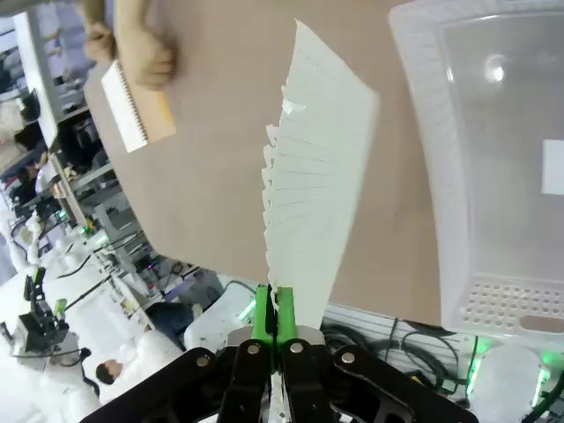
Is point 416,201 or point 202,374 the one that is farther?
point 416,201

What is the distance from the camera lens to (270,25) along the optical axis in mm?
318

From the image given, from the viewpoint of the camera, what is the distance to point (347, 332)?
0.78 meters

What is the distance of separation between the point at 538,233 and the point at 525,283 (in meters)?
0.06

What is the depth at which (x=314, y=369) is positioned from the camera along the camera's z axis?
86 millimetres

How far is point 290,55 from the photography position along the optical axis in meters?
0.33

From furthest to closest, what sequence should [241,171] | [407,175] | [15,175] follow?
[15,175], [241,171], [407,175]

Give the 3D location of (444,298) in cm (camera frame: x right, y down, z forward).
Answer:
(14.9, 7.3, 26.5)

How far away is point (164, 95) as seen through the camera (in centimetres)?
52.5

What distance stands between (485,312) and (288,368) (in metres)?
0.27

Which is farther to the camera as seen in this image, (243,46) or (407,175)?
(243,46)

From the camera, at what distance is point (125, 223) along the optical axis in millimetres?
2372

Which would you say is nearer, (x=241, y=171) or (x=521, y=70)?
(x=521, y=70)

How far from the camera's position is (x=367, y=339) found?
747 millimetres

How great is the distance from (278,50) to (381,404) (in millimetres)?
354

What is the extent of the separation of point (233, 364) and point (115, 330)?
3.14 meters

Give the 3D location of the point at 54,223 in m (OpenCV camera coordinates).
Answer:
(-3.078, 0.058, 3.550)

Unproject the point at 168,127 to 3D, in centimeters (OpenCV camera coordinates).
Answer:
(-21.6, -17.4, 56.6)

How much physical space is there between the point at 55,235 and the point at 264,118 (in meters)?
4.66

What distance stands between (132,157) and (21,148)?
348.3cm

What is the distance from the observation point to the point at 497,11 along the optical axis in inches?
6.65

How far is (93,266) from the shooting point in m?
2.69

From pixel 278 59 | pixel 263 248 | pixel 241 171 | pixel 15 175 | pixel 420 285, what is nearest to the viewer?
pixel 278 59
